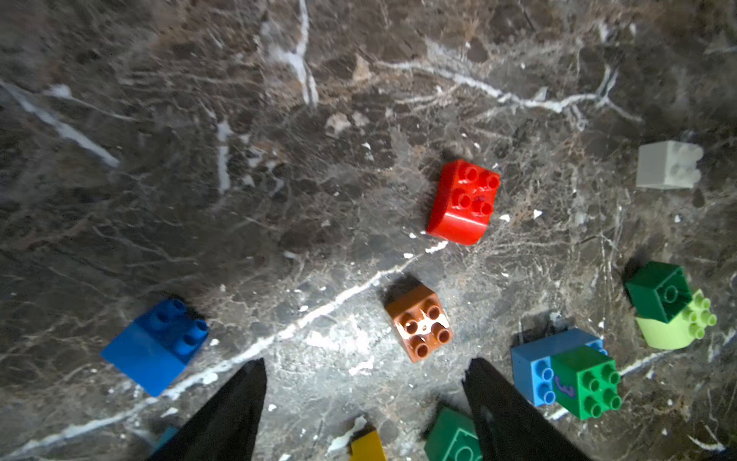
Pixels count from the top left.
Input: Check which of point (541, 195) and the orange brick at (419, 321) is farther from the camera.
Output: point (541, 195)
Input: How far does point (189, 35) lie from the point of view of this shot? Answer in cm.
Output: around 14.4 cm
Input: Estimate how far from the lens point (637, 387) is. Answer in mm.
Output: around 230 mm
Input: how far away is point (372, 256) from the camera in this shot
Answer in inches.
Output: around 6.8 in
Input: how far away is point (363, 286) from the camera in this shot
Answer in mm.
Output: around 173 mm
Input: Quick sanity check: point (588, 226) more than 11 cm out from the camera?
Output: yes
